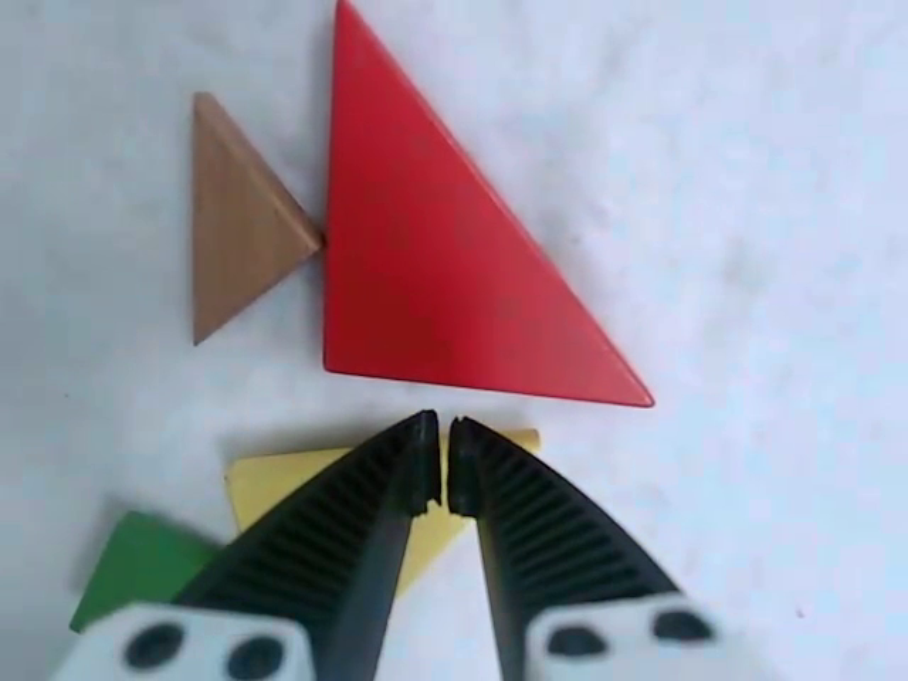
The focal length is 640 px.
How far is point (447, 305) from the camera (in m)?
0.120
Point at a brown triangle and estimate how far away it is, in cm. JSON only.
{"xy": [234, 219], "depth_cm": 11.5}
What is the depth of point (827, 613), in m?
0.147
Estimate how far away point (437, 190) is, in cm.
11.3
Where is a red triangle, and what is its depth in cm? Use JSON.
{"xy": [440, 284], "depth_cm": 11.9}
